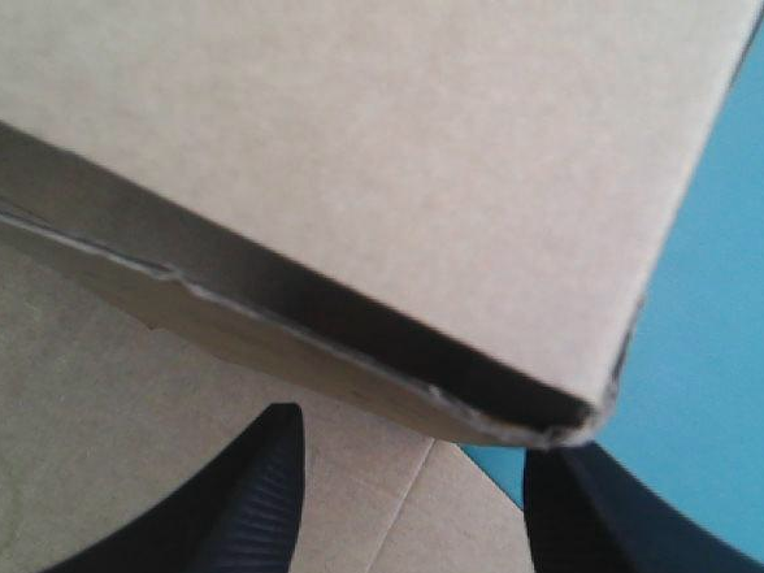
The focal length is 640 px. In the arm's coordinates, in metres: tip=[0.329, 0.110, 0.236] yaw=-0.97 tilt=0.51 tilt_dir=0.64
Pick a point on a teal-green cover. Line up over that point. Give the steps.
Teal-green cover: at (733, 326)
Going straight down, the gripper lands at: (413, 412)
Gap right in the picture: about 0.135 m
Gap up in the picture: about 0.040 m
Picture right, in the arm's axes = (cos(yaw), sin(yaw)) = (cos(-0.97), sin(-0.97)) = (0.565, -0.825)
Picture up, in the arm's axes = (-sin(yaw), cos(yaw)) = (0.825, 0.565)
Move = gap right * picture right + gap up * picture up = 0.135 * (0.565, -0.825) + 0.040 * (0.825, 0.565) = (0.109, -0.089) m
Target = tip + move = (0.329, 0.110) + (0.109, -0.089) = (0.438, 0.021) m
Length of the move = sqrt(0.109^2 + (-0.089)^2) = 0.141 m
Lined up already (within 0.02 m)? 0.141 >= 0.02, so no
